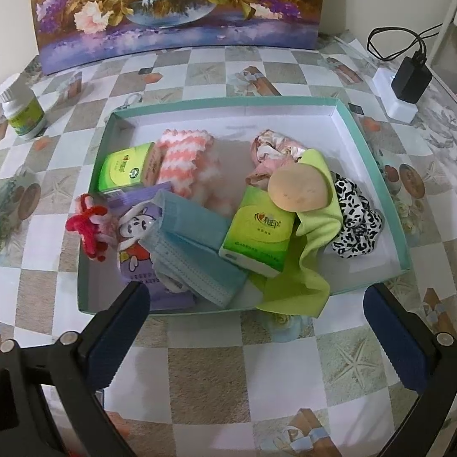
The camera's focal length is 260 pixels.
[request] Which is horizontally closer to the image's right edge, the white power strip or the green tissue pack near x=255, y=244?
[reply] The white power strip.
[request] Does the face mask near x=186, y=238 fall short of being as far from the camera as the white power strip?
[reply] Yes.
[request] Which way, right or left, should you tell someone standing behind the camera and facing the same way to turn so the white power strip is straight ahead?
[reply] Right.
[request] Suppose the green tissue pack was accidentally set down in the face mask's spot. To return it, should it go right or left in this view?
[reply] Right.
